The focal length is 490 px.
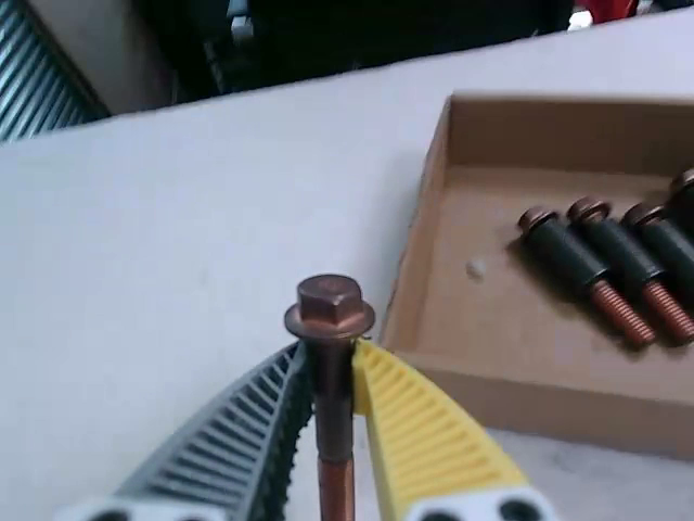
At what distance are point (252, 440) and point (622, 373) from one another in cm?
17.0

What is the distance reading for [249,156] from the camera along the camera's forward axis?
1.194 feet

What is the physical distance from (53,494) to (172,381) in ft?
0.22

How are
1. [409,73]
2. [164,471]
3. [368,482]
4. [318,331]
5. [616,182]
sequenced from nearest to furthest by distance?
[164,471], [318,331], [368,482], [616,182], [409,73]

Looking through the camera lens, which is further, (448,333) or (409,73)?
(409,73)

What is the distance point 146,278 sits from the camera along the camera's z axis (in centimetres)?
29.7

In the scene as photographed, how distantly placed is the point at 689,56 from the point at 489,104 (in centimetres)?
18.0

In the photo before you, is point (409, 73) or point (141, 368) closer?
point (141, 368)

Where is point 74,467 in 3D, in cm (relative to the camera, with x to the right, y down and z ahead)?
(-12.3, 9.3, 22.2)

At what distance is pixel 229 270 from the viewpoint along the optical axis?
0.942 feet

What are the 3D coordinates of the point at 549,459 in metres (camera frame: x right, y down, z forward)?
(0.077, 0.075, 0.187)

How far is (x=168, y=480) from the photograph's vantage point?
0.285ft

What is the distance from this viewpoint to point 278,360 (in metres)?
0.12

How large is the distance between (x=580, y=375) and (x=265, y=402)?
6.01 inches

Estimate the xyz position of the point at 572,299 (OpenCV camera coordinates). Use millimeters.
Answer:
(105, 18, 229)

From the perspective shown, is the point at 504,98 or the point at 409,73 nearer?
the point at 504,98

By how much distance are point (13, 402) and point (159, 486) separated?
0.728 ft

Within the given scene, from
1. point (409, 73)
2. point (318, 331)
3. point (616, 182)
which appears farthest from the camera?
point (409, 73)

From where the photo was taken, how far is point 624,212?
0.835 feet

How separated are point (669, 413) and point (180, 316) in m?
0.23

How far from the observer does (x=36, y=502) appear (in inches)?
8.41

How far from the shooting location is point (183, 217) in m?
0.33

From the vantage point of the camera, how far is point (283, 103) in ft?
1.35
